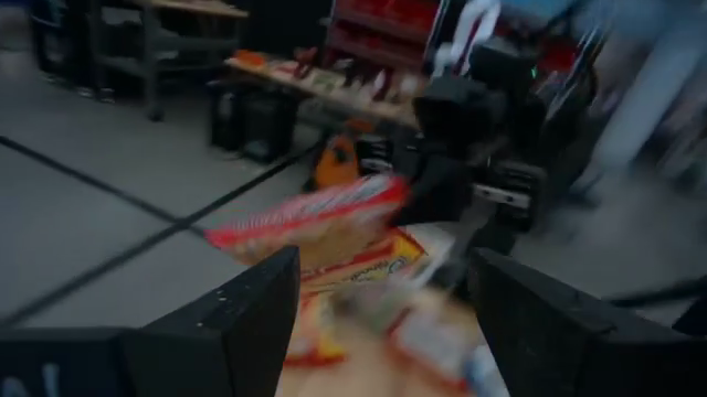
Input: I need the approach-axis distance from the fingertips to the raised packet at (315, 221).
Output: 14.0 cm
Input: Side of the raised packet at (315, 221) with respect to the end effector: left or right?
Output: Left
